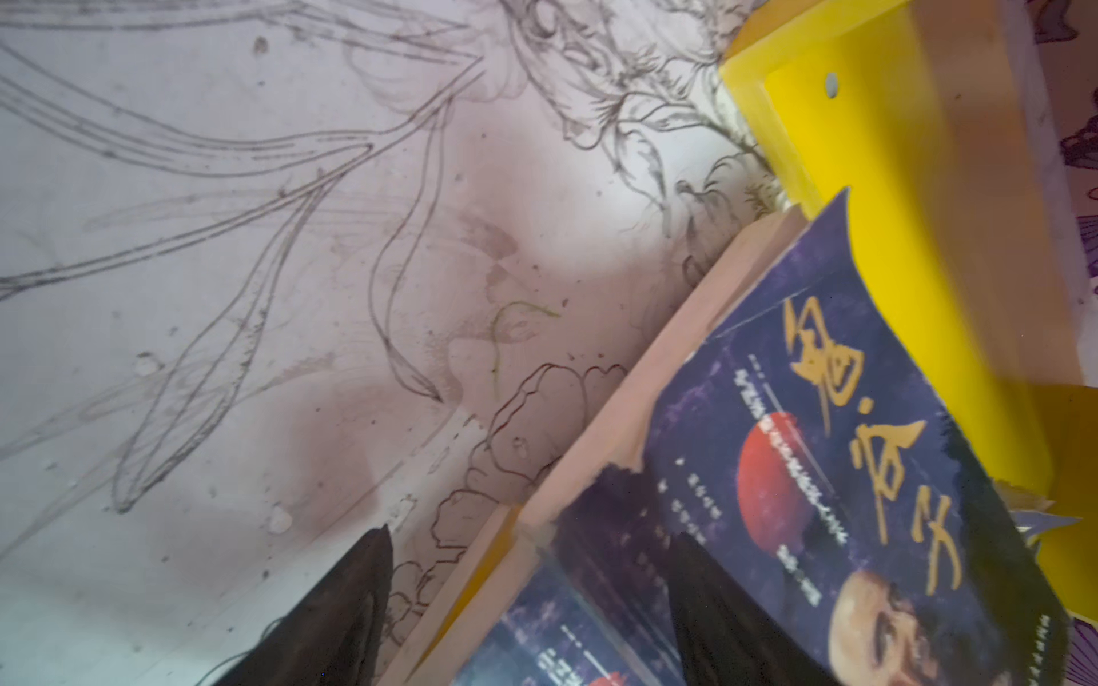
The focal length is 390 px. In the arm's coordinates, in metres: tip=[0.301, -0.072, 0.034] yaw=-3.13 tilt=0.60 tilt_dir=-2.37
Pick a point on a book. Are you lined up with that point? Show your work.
Book: at (775, 441)
Where the gripper would land, going straight down: (482, 505)
Gap right in the picture ≈ 0.079 m
Gap up in the picture ≈ 0.019 m
Picture right, in the arm's axes = (cos(yaw), sin(yaw)) = (cos(-3.13), sin(-3.13)) = (-1.000, -0.012)
Picture up, in the arm's axes = (-sin(yaw), cos(yaw)) = (0.012, -1.000)
Move = gap right × picture right + gap up × picture up = 0.079 × (-1.000, -0.012) + 0.019 × (0.012, -1.000) = (-0.079, -0.020) m
Target = tip + move = (0.301, -0.072) + (-0.079, -0.020) = (0.222, -0.092) m
Distance to move = √((-0.079)² + (-0.020)²) = 0.081 m
Lined up (within 0.02 m)? 0.081 ≥ 0.02, so no
